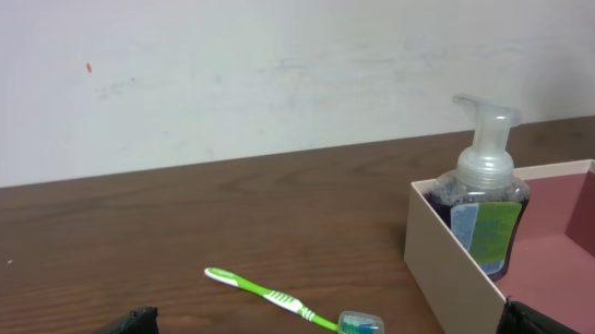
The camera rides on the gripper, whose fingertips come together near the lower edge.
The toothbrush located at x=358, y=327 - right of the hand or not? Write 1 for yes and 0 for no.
1

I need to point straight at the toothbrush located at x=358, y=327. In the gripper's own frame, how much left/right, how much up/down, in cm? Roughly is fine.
Go 3 cm to the right and 14 cm down.

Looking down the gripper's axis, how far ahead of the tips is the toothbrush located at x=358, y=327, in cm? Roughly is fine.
13 cm ahead.

